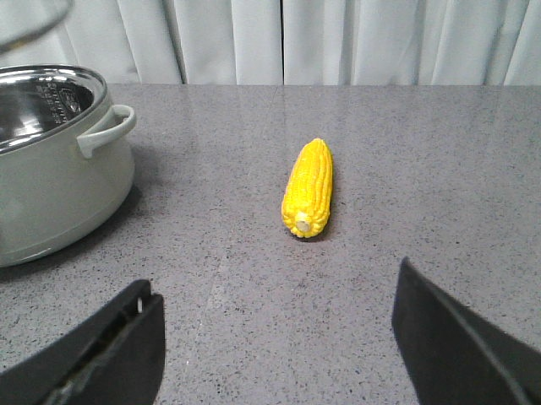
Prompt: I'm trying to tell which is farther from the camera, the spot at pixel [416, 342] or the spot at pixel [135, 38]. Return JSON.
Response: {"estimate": "spot at pixel [135, 38]"}

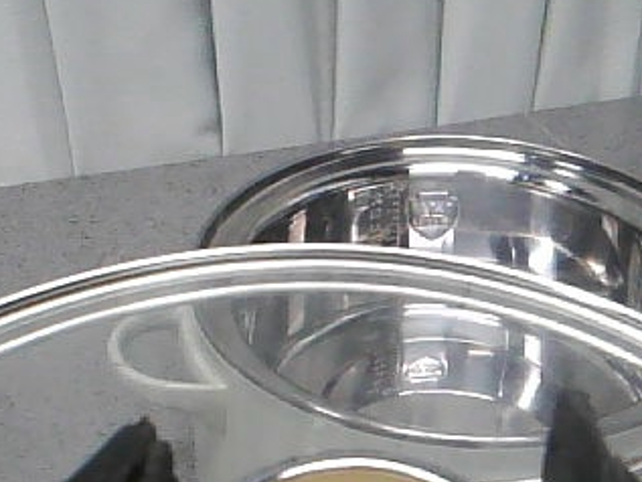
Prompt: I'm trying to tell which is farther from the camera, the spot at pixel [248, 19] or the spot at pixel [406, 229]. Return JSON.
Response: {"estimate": "spot at pixel [248, 19]"}

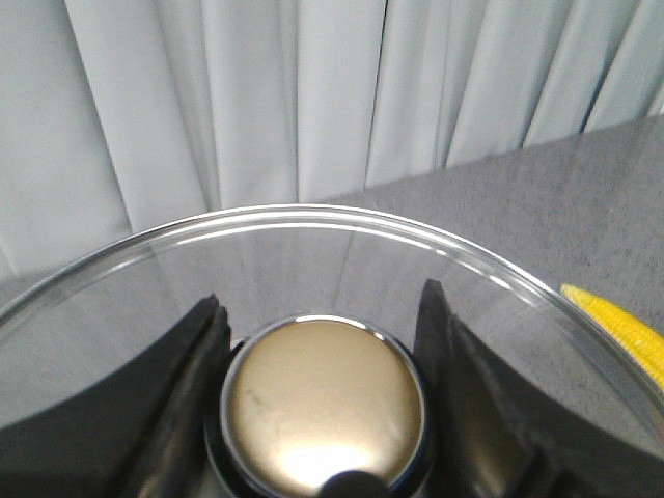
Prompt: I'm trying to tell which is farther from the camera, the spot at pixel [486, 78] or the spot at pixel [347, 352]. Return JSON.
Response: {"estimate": "spot at pixel [486, 78]"}

